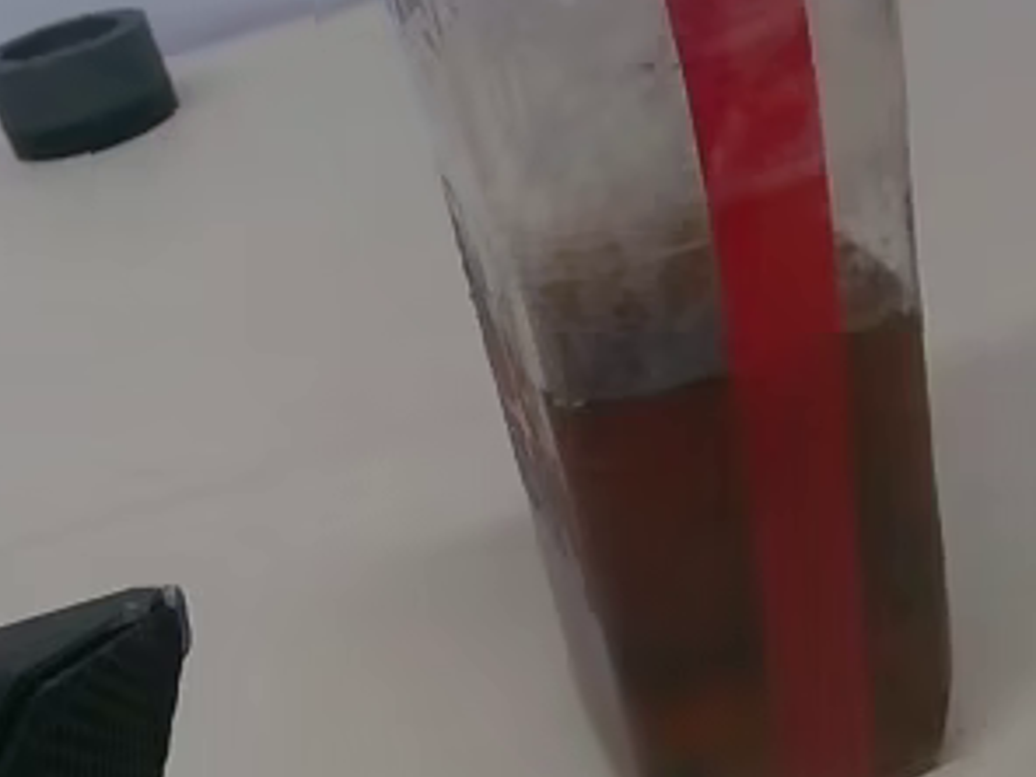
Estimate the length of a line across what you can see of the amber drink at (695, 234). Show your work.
Physical span ≈ 4.7 cm
Edges: (463, 259), (912, 211)
Span in the image = √((912 − 463)² + (259 − 211)²) = 452 px
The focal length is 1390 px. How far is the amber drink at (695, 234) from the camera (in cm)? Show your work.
Distance from the camera = focal length × physical span ÷ span in the image = 1390 × 4.7 ÷ 452 = 14.5 cm
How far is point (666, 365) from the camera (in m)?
0.141
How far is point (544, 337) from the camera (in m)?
0.141
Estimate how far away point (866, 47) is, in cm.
13.0
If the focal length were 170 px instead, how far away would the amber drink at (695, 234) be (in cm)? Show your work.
Distance from the camera = focal length × physical span ÷ span in the image = 170 × 4.7 ÷ 452 = 1.8 cm
